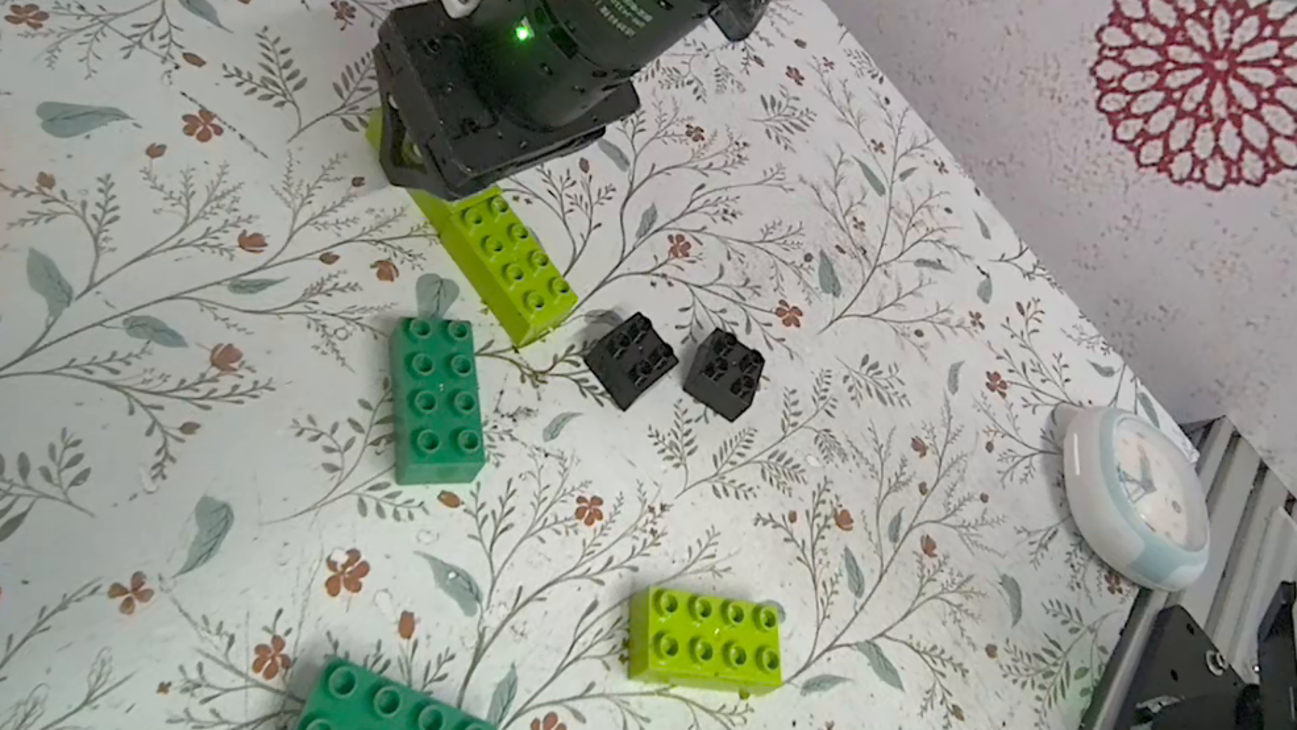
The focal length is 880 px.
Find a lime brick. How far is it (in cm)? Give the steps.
Location: (705, 639)
Opposite edges: (630, 631), (779, 650)
Span in the image = sqrt((779 - 630)**2 + (650 - 631)**2) = 150 px
Real span ~ 6.5 cm
Distance = focal length * real span / span in the image = 880 * 6.5 / 150 = 38.1 cm
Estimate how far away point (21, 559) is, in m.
0.290
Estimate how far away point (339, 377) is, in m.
0.370
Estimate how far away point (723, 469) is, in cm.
44.1
